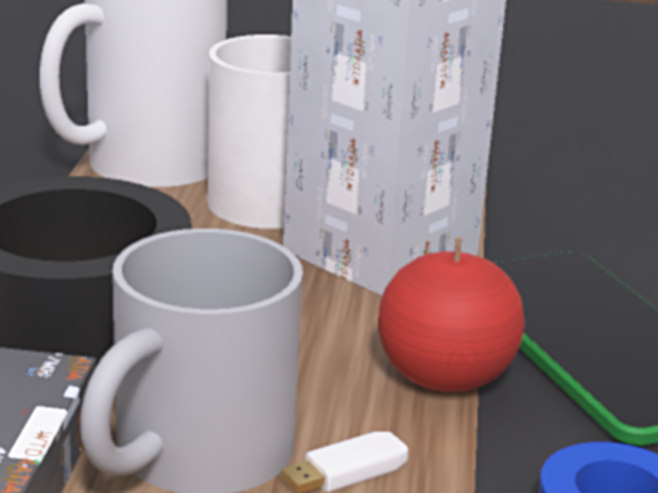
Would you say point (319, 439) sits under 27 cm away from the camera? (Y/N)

N

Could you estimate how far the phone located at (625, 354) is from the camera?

60.9 cm

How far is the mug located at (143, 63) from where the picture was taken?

73.8 cm

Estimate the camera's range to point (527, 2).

115.0 cm

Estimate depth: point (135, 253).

52.4 cm

